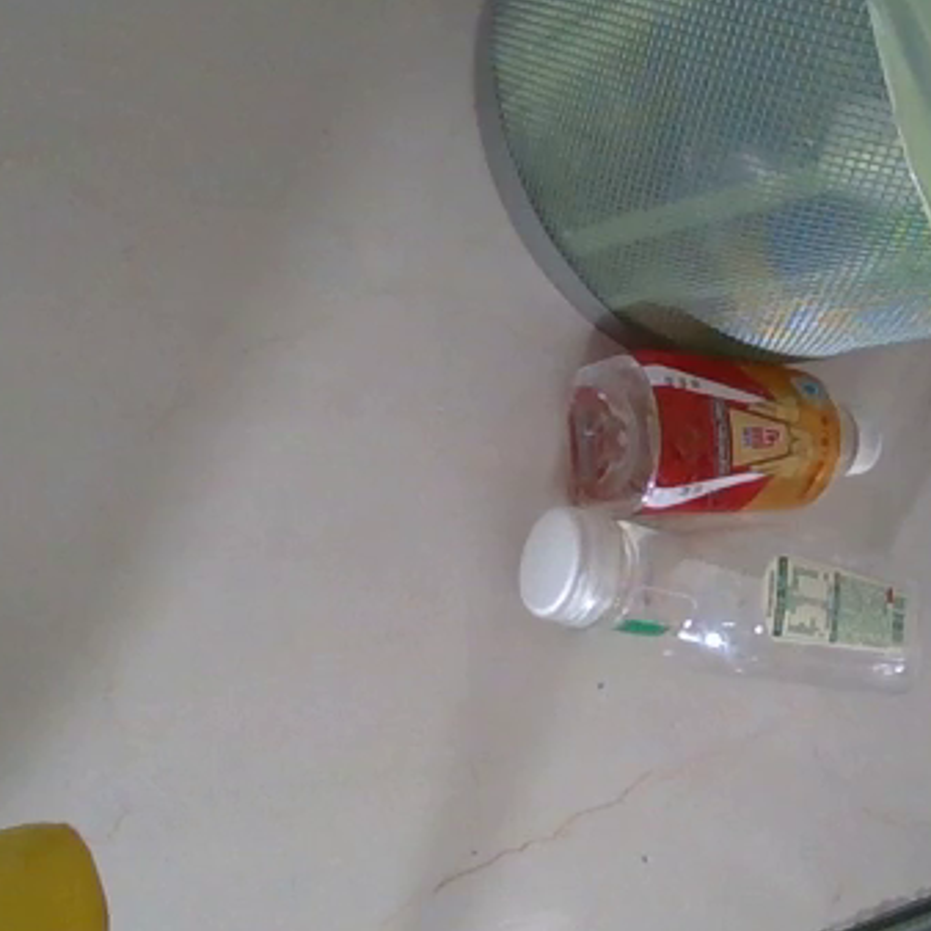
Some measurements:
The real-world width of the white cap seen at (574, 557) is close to 3.9 centimetres.
